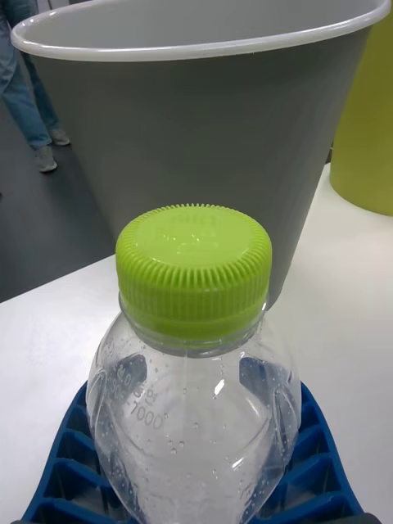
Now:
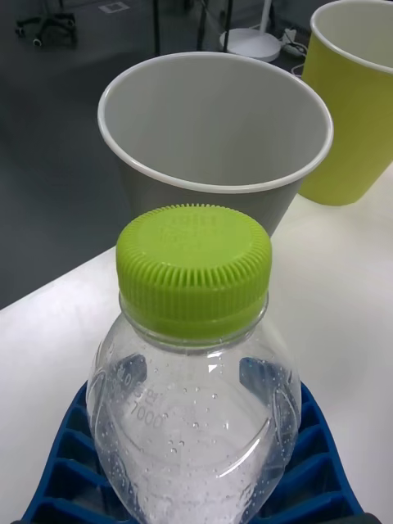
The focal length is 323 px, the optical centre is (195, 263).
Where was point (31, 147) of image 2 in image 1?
[88, 200]
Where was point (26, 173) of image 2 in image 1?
[80, 222]
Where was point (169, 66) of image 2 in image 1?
[153, 6]
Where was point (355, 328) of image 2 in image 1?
out of view
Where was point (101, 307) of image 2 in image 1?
[64, 331]
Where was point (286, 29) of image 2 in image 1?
hidden
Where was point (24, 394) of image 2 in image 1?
out of view
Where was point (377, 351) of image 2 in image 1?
out of view
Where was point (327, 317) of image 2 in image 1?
out of view
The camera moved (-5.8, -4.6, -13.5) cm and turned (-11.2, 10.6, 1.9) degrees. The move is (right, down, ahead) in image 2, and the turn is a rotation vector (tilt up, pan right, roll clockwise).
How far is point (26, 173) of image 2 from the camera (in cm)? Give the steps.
In image 1: (80, 222)
Lens distortion: small
Corrected for the turn = (80, 222) rotated by (11.2, -10.6, -1.9) degrees = (-3, 154)
Parallax in x = -3 - 26 = -29 px
Pixels from centre = -3 - 195 = -198 px
Depth = (focal length * move right - pixels from centre * move ahead) / parallax = (323 * (-5.8) - (-198) * (-13.5)) / (-29) = (-1873.4 - 2673) / (-29) = -4546.4 / (-29) = 156.8 cm
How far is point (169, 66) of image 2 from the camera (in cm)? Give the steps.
In image 1: (153, 6)
Lens distortion: too large to triangulate
Depth by eye: about 33.7 cm
